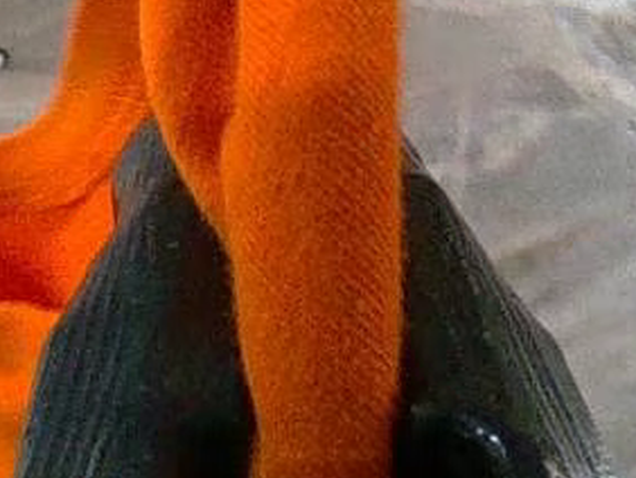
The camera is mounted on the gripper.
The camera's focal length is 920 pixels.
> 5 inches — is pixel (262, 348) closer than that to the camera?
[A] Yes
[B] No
A
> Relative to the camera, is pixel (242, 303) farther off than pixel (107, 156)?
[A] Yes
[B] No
B
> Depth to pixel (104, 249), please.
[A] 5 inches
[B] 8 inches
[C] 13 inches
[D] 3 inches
D
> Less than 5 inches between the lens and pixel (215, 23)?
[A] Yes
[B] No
A
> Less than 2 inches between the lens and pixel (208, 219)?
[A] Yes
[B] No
B
